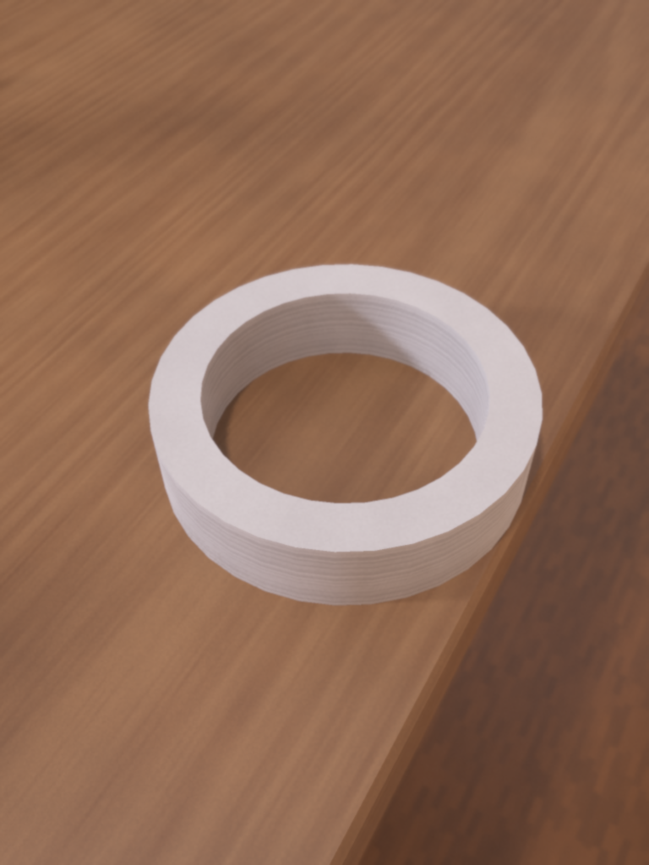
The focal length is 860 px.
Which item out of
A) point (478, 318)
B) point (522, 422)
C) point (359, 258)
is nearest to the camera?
point (522, 422)

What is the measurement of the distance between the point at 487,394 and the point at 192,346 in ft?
0.267

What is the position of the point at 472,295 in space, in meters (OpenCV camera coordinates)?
(0.049, -0.046, 0.287)

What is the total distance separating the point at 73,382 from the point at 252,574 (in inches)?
3.66

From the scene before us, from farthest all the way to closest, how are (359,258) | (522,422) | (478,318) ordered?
(359,258) → (478,318) → (522,422)

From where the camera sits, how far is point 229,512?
201 mm

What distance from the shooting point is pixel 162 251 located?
1.001ft

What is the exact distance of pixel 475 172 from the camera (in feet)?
1.098

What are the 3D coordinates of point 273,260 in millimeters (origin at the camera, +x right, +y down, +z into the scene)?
(-18, -60, 301)

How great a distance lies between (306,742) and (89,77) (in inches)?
12.62

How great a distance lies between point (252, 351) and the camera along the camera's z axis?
254mm

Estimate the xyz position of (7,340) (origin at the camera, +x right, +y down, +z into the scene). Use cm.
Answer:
(-10.2, -2.9, 27.6)

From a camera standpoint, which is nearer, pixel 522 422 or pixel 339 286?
pixel 522 422

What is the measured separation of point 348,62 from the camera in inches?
15.54

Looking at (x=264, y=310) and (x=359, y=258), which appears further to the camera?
(x=359, y=258)

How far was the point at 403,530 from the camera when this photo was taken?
0.197m

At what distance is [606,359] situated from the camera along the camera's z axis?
0.274 m

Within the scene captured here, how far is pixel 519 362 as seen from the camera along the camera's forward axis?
0.232 m

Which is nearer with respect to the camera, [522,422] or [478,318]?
[522,422]

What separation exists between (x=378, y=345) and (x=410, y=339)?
0.039 ft

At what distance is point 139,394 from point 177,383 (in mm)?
35

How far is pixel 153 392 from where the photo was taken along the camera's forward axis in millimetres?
227

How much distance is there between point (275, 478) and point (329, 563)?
0.046 m
